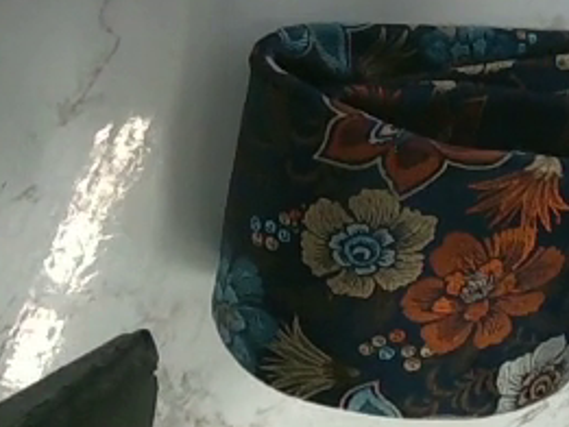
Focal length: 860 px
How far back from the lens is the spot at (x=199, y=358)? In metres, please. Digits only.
0.220

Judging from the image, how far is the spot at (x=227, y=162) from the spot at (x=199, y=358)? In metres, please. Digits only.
0.053

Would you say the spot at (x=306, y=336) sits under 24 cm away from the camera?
Yes.

